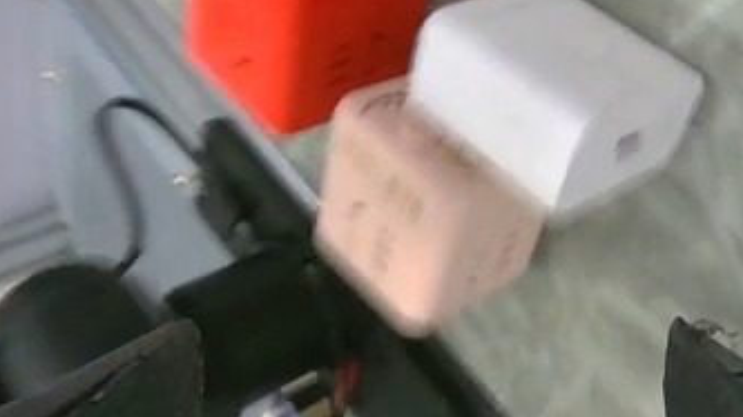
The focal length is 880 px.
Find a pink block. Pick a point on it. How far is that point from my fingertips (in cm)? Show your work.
Where the fingertips would meet: at (427, 345), depth ≈ 14.9 cm
Pink block: at (425, 228), depth ≈ 25.3 cm
Ahead = object depth − fingertip depth = 25.3 − 14.9 = 10.4 cm
Right of the fingertips ≈ -0.4 cm
Down from the fingertips ≈ -2.1 cm
Total distance = √(ahead² + right² + down²) = √(10.4² + (-0.4)² + (-2.1)²) = 10.6 cm
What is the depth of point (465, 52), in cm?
21.7
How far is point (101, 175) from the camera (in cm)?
58.1
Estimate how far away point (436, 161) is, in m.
0.249
